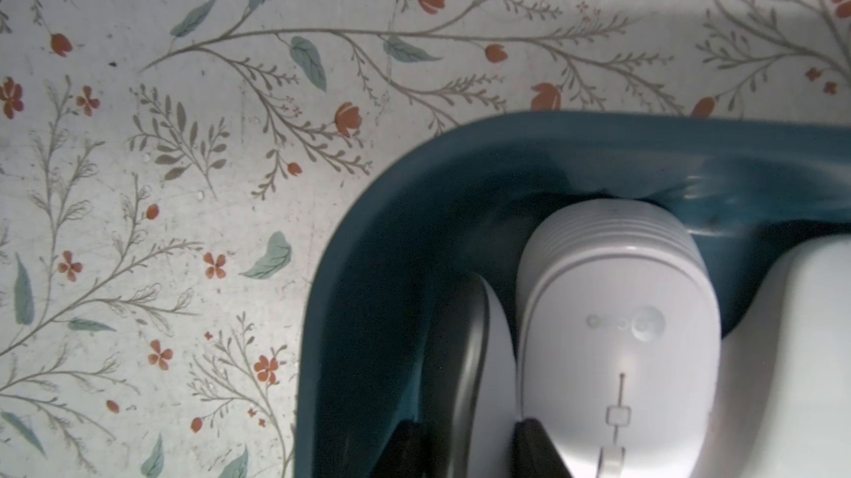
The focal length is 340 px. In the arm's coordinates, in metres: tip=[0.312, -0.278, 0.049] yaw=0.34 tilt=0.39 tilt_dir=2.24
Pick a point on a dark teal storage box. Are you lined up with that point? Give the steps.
Dark teal storage box: at (347, 269)
Going straight down, the gripper lands at: (464, 436)
Error right in the picture: about -0.021 m
Error up in the picture: about 0.049 m
Picture right, in the arm's axes = (cos(yaw), sin(yaw)) = (cos(0.34), sin(0.34)) = (0.943, 0.333)
Picture up, in the arm's axes = (-sin(yaw), cos(yaw)) = (-0.333, 0.943)
Move = error right * picture right + error up * picture up = -0.021 * (0.943, 0.333) + 0.049 * (-0.333, 0.943) = (-0.036, 0.039) m
Goal = tip + move = (0.312, -0.278) + (-0.036, 0.039) = (0.276, -0.239) m
Distance to move = sqrt((-0.036)^2 + 0.039^2) = 0.053 m
Lined up (within 0.02 m)? 0.053 >= 0.02, so no
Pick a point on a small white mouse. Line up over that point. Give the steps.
Small white mouse: at (616, 352)
Going straight down, the gripper lands at: (464, 436)
Error right in the picture: about 0.042 m
Error up in the picture: about 0.023 m
Picture right, in the arm's axes = (cos(yaw), sin(yaw)) = (cos(0.34), sin(0.34)) = (0.943, 0.333)
Picture up, in the arm's axes = (-sin(yaw), cos(yaw)) = (-0.333, 0.943)
Move = error right * picture right + error up * picture up = 0.042 * (0.943, 0.333) + 0.023 * (-0.333, 0.943) = (0.032, 0.036) m
Goal = tip + move = (0.312, -0.278) + (0.032, 0.036) = (0.344, -0.242) m
Distance to move = sqrt(0.032^2 + 0.036^2) = 0.048 m
Lined up before moving (within 0.02 m)? 0.048 >= 0.02, so no
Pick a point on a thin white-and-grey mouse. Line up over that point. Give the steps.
Thin white-and-grey mouse: at (473, 362)
Going straight down, the gripper lands at: (464, 436)
Error right in the picture: about 0.004 m
Error up in the picture: about 0.026 m
Picture right, in the arm's axes = (cos(yaw), sin(yaw)) = (cos(0.34), sin(0.34)) = (0.943, 0.333)
Picture up, in the arm's axes = (-sin(yaw), cos(yaw)) = (-0.333, 0.943)
Move = error right * picture right + error up * picture up = 0.004 * (0.943, 0.333) + 0.026 * (-0.333, 0.943) = (-0.005, 0.026) m
Goal = tip + move = (0.312, -0.278) + (-0.005, 0.026) = (0.307, -0.252) m
Distance to move = sqrt((-0.005)^2 + 0.026^2) = 0.026 m
Lined up before moving (within 0.02 m)? 0.026 >= 0.02, so no
